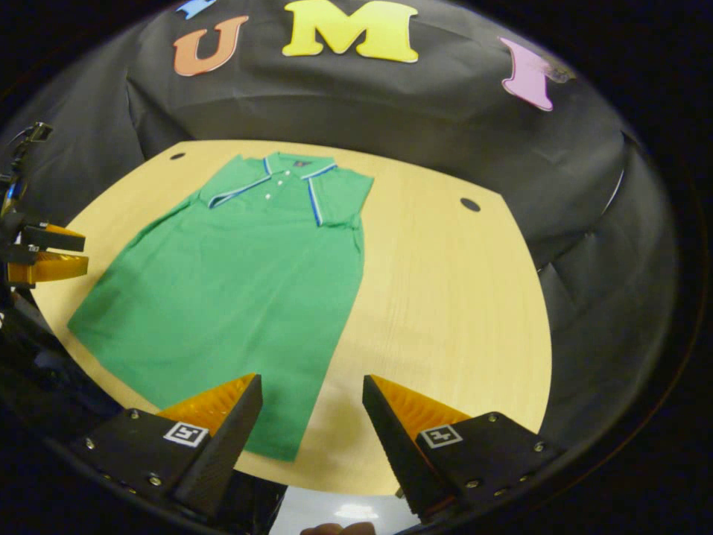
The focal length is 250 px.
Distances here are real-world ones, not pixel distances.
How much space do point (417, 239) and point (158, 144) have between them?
97.6 centimetres

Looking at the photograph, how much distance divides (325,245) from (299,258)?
4.7cm

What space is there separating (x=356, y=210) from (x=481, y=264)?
9.53 inches

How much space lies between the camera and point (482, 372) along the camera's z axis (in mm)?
246

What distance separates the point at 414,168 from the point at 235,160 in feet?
1.57

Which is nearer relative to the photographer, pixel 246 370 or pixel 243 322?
pixel 246 370

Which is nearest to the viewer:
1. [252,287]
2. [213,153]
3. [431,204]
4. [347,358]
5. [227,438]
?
[227,438]

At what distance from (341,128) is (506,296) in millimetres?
611

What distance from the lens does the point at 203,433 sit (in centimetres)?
5.4

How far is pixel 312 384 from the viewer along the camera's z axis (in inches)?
8.40

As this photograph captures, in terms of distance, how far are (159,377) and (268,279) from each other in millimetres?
198

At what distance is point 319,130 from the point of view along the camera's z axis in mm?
583

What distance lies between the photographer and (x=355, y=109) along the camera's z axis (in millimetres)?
511

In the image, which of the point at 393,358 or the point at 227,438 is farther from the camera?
the point at 393,358

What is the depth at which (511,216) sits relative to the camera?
1.739 ft

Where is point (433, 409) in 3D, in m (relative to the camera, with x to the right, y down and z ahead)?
(0.043, 0.080, 0.097)

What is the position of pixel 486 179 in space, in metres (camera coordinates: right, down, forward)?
(0.400, -0.292, 0.598)

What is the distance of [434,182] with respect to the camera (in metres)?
0.57

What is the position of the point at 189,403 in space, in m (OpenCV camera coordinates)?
(-0.079, 0.078, 0.079)

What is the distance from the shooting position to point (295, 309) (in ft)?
0.88

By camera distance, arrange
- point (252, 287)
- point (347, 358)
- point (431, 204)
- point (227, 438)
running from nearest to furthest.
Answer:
point (227, 438), point (347, 358), point (252, 287), point (431, 204)

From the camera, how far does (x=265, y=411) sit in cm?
18.3
